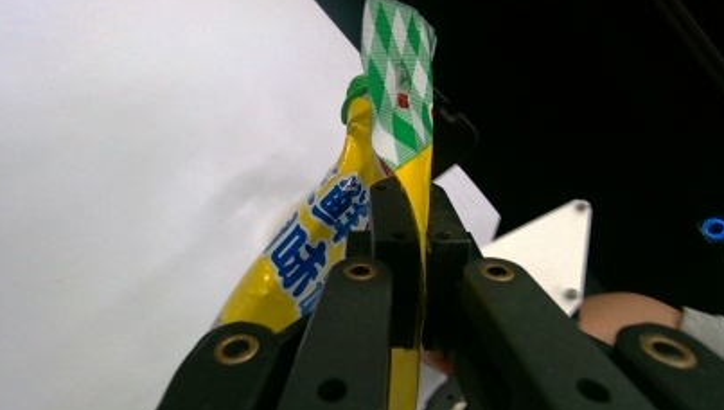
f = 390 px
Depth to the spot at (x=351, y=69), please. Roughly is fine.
around 54 cm
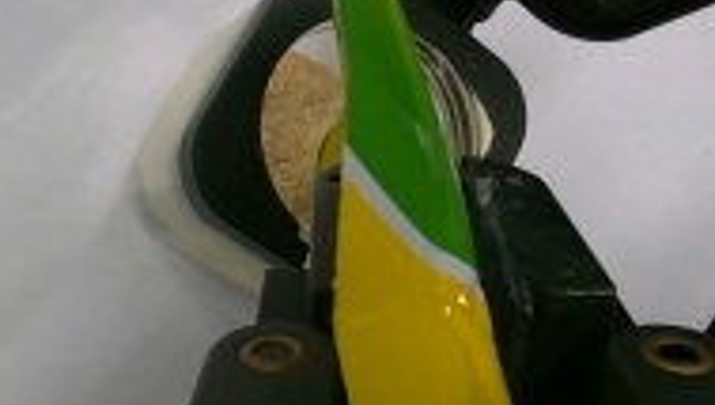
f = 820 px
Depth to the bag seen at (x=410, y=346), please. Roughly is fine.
around 8 cm
